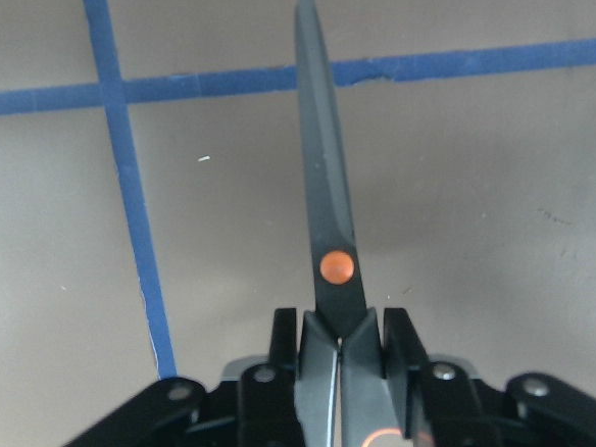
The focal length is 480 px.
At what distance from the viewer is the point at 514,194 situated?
8.17 inches

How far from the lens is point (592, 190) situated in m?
0.205

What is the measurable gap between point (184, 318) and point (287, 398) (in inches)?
5.56

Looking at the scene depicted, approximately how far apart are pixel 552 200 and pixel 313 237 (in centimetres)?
12.5

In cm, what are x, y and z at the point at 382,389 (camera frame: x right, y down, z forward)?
(2.6, 5.2, 14.8)

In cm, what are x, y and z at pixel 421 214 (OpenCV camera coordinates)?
(5.6, -0.4, 21.3)

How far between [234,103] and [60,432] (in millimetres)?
198

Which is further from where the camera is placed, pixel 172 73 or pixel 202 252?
pixel 202 252

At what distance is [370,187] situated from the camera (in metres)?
0.210

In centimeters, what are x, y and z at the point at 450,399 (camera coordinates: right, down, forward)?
(3.2, 3.7, 10.0)

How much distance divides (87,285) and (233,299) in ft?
0.231

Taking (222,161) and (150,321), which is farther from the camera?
(150,321)

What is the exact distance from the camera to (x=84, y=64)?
0.201m

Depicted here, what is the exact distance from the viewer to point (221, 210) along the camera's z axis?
0.217 meters

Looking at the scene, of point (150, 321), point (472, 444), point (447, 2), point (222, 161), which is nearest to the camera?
point (472, 444)

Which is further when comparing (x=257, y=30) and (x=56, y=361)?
(x=56, y=361)

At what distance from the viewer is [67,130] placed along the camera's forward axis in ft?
0.687

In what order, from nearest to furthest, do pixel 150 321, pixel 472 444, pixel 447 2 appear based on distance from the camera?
pixel 472 444 → pixel 447 2 → pixel 150 321

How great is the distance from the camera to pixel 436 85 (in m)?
0.196

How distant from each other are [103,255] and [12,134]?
66 millimetres

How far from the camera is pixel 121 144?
0.210 m

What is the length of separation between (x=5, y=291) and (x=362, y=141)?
18.5 centimetres

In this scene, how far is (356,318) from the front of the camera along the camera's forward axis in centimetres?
14.7
